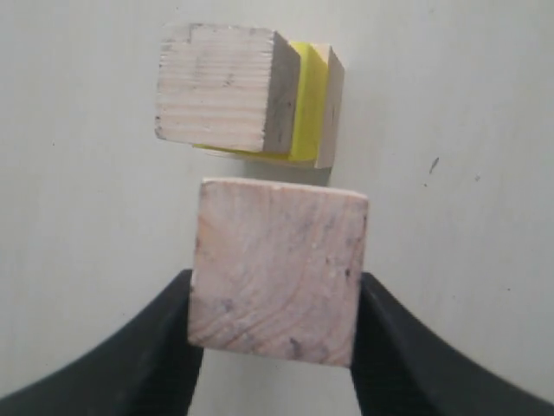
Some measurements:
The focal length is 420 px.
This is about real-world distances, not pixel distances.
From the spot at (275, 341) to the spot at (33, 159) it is 42.2 cm.
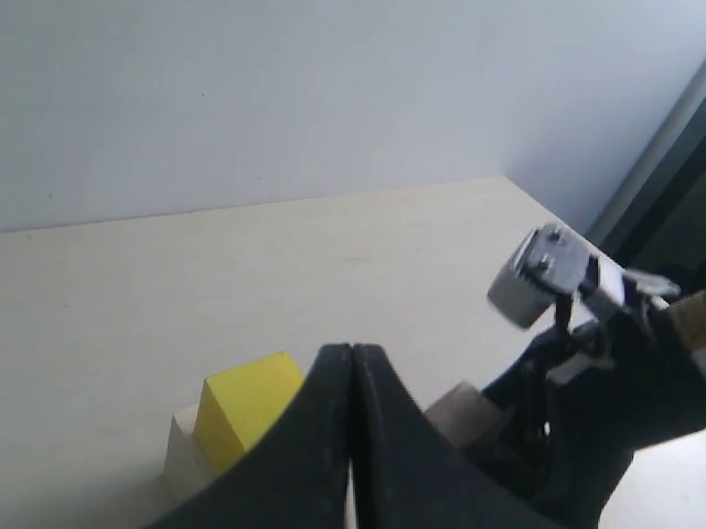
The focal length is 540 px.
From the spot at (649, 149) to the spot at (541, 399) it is 125.4 cm.
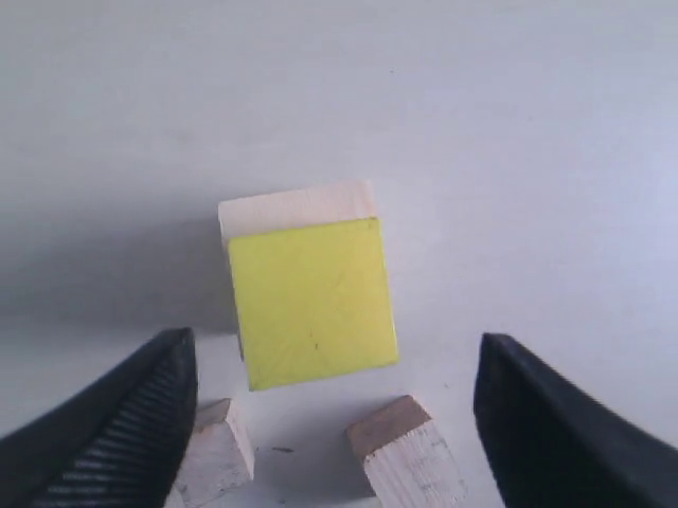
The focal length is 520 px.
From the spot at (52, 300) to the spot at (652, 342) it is 40.1 cm.
